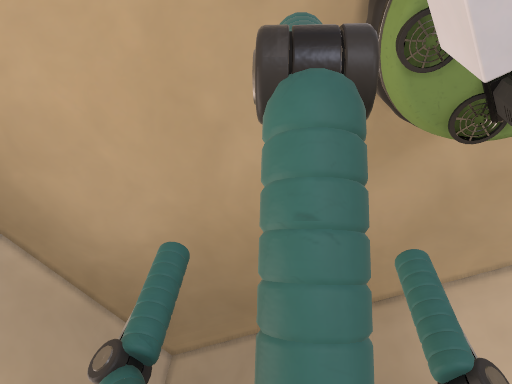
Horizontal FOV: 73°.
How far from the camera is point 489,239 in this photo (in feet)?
4.612

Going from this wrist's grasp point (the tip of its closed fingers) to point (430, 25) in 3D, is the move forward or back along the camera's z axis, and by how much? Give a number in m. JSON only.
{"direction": "forward", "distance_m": 0.599}

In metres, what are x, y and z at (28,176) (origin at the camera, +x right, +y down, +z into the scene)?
(-0.908, -0.062, 1.375)

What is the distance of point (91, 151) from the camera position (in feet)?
4.195

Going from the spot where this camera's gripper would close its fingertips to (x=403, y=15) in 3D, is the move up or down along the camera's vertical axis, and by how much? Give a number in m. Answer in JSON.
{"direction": "up", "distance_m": 0.379}

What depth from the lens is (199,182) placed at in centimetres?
133.2

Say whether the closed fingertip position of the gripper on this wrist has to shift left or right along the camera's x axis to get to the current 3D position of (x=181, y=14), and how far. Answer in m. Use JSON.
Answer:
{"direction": "left", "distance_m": 0.224}

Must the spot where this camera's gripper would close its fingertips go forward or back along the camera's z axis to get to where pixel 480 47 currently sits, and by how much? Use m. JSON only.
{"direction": "forward", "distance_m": 0.076}

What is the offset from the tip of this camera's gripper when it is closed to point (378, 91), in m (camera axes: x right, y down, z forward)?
(0.322, -0.279, 0.814)

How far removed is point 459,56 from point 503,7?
0.051 metres

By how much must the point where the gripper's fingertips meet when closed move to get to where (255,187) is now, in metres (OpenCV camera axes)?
(-0.016, -0.021, 1.197)

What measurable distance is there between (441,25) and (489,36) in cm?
5.9

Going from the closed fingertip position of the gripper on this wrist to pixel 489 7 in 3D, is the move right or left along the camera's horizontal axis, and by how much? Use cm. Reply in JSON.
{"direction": "right", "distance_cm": 11.7}

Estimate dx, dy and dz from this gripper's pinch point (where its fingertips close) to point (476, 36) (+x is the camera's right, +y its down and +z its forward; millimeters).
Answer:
(116, -95, 72)

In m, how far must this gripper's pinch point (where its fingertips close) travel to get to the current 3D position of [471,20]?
0.165

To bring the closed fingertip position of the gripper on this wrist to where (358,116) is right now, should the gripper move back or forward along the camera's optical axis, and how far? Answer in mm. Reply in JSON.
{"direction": "back", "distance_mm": 88}

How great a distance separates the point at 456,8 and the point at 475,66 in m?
0.038

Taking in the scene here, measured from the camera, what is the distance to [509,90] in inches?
28.97

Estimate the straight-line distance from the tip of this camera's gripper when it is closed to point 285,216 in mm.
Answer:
92

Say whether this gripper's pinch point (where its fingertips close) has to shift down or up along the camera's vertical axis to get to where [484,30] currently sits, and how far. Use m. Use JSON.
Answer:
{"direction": "up", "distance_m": 0.097}
